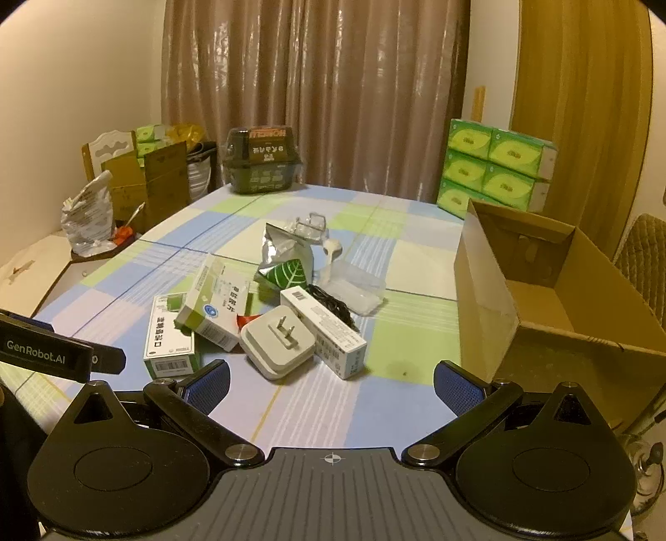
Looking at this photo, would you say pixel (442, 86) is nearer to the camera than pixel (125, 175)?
no
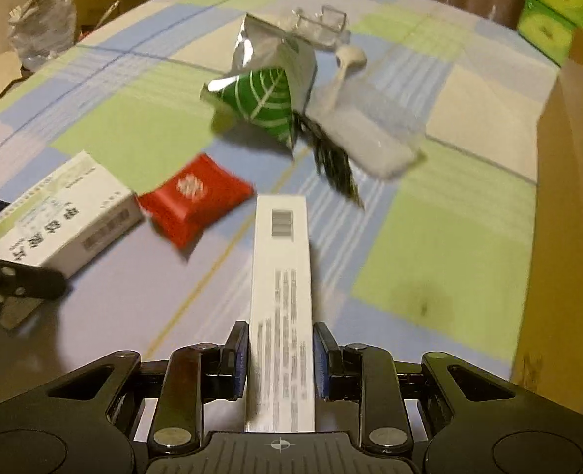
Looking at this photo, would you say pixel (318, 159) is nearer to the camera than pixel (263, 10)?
yes
